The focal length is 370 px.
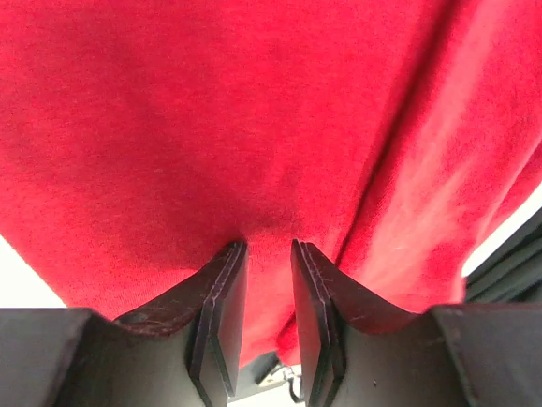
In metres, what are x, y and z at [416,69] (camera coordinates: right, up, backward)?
(0.046, 0.042, -0.115)

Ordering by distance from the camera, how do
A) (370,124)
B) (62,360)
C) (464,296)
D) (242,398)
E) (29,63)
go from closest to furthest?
1. (62,360)
2. (29,63)
3. (370,124)
4. (464,296)
5. (242,398)

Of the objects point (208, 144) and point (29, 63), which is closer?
point (29, 63)

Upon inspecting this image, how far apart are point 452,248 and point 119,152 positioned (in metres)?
0.18

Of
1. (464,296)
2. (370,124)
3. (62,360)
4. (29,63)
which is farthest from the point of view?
(464,296)

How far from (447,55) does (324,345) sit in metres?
0.09

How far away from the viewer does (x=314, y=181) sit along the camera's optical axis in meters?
0.13

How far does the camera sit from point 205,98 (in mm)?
95

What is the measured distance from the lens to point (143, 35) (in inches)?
3.11

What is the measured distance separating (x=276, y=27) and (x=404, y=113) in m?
0.06

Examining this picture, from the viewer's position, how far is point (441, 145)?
142 mm

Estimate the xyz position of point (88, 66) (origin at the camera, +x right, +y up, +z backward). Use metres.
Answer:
(-0.041, 0.030, -0.081)

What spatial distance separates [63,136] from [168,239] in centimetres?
4.9

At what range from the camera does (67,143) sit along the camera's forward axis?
90 mm

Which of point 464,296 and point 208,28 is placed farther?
point 464,296

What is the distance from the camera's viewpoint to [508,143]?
0.16m

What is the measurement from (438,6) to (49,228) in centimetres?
12.6

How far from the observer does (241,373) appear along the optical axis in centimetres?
29.5

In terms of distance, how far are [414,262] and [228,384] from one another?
5.52 inches

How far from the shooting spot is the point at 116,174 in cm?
10.1

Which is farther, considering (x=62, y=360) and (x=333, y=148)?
(x=333, y=148)

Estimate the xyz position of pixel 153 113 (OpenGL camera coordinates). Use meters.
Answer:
(-0.030, 0.023, -0.093)

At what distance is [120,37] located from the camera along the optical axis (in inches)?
3.07
